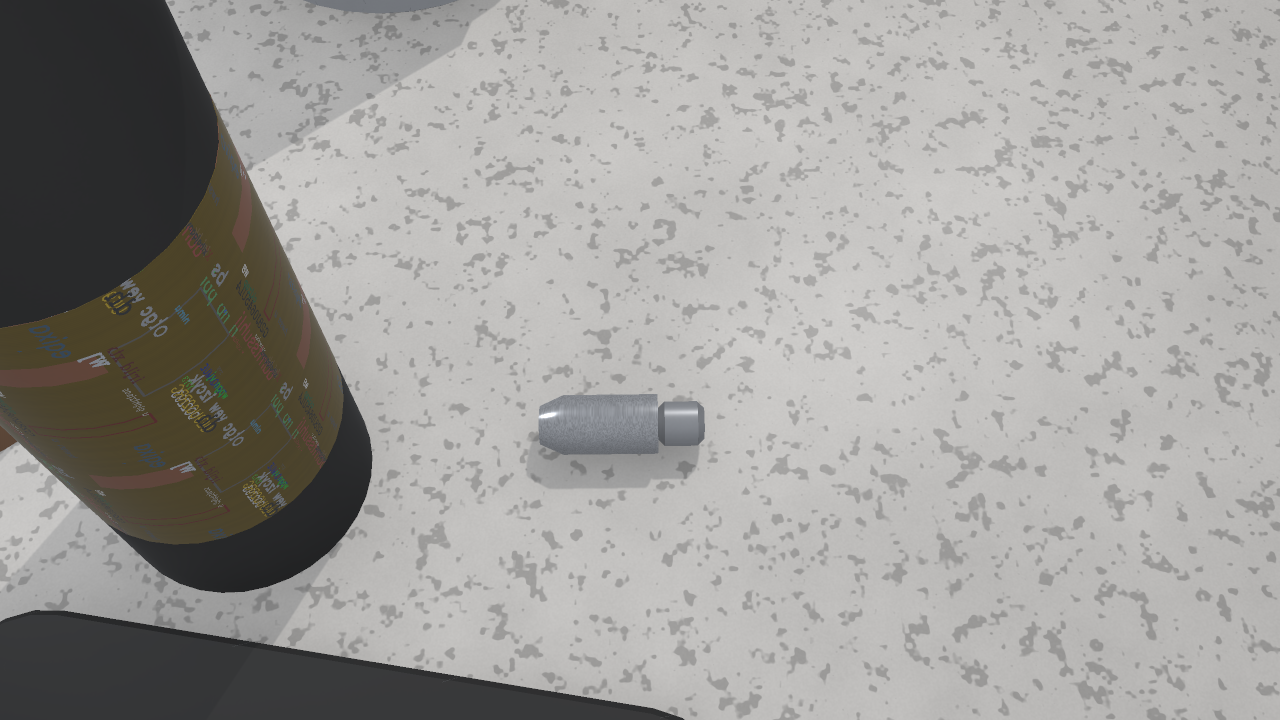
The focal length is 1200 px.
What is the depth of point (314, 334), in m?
0.308
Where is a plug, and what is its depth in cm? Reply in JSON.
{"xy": [618, 424], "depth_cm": 35.6}
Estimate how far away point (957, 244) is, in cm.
40.7
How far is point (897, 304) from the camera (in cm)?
39.6
